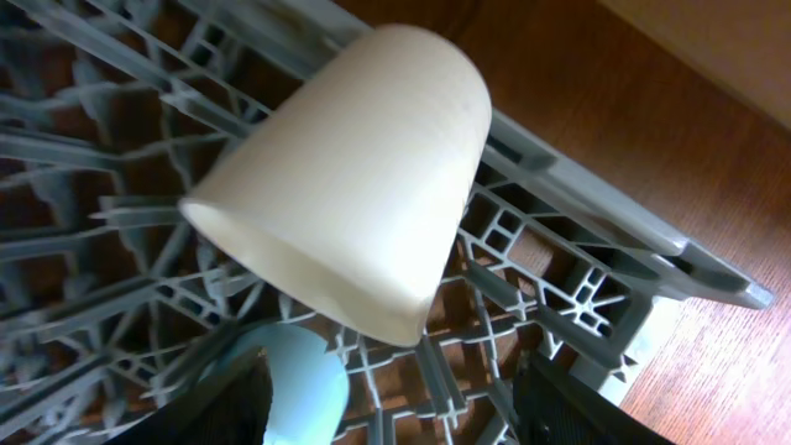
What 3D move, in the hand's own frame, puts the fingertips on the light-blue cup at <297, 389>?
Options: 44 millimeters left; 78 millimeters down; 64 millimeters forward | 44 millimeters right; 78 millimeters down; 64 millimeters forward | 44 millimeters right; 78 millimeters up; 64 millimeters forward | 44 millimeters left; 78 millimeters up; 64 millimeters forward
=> 44 millimeters left; 78 millimeters down; 64 millimeters forward
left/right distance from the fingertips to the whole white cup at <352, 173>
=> 10 millimeters left
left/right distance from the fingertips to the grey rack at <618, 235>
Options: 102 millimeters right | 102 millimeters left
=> 102 millimeters right
